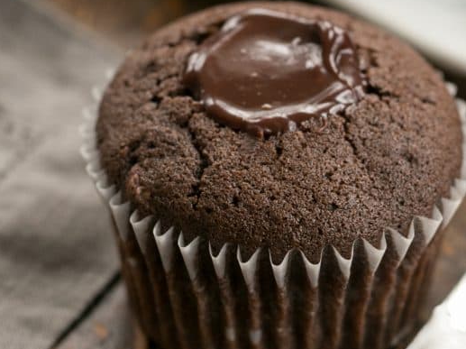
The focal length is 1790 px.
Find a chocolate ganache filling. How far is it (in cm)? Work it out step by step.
Position in the image: (274, 70)
Edges: (184, 76), (360, 68)
Size in the image = sqrt((360 - 184)^2 + (76 - 68)^2) = 176 px
Physical size ≈ 3.1 cm
Distance = focal length * physical size / size in the image = 1790 * 3.1 / 176 = 31.5 cm
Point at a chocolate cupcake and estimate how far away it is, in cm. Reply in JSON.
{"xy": [278, 185], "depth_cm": 30.7}
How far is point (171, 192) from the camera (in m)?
0.310
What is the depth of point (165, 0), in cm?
41.8
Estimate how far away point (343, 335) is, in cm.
32.5
